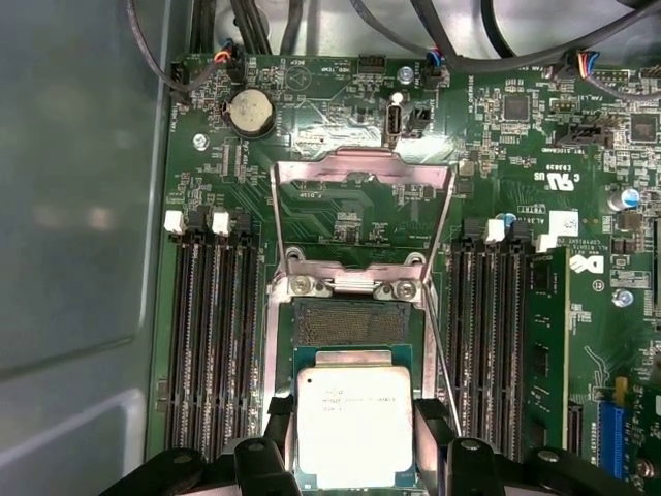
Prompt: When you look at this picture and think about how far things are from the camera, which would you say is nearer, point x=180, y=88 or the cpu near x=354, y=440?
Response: The nearer one is the cpu near x=354, y=440.

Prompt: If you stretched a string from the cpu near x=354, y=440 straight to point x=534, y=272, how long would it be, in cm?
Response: Close to 10.1 cm.

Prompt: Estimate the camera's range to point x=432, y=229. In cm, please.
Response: About 18.6 cm.

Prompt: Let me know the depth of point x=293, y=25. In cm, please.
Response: The depth is 21.0 cm.

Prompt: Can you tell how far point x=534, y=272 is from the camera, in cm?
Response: About 17.2 cm.

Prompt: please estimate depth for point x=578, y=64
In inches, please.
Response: Point x=578, y=64 sits about 6.7 in away.

